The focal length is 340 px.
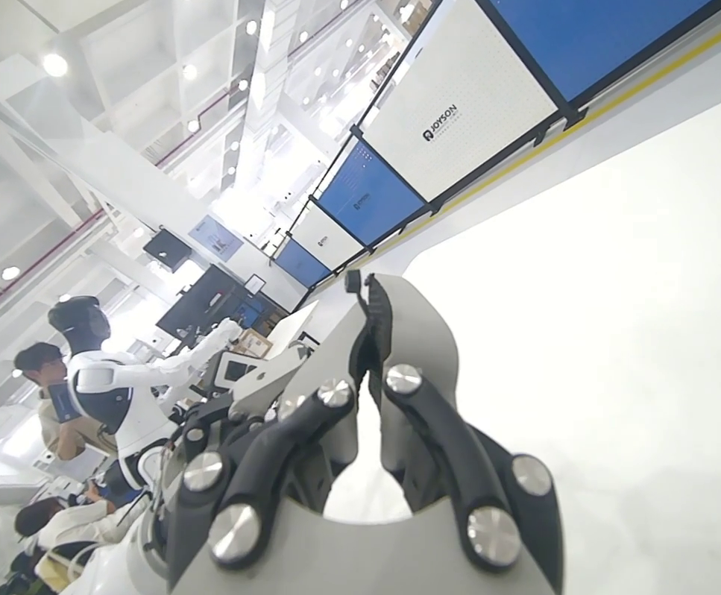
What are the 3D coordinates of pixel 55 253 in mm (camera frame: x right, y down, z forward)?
(-3324, -482, 4033)

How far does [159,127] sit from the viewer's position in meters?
4.202

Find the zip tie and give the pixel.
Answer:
(353, 279)

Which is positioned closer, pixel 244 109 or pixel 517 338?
pixel 517 338

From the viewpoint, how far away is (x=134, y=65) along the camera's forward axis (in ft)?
11.955

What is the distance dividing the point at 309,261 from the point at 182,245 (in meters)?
1.521

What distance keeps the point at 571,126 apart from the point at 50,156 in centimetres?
424.2

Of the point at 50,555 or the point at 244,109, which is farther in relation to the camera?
the point at 244,109

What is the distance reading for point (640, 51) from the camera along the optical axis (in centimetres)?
167.7

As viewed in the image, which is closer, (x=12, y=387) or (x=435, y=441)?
(x=435, y=441)

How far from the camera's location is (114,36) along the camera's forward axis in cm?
332.2

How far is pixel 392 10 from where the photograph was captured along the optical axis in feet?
16.737

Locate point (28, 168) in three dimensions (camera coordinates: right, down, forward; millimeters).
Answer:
(-3065, -1211, 3437)

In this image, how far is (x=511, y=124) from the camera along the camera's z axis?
2.269 m

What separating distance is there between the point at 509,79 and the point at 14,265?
5210mm

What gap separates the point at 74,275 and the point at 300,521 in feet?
18.147

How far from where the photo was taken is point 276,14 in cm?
418.9

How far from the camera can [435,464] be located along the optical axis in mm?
73
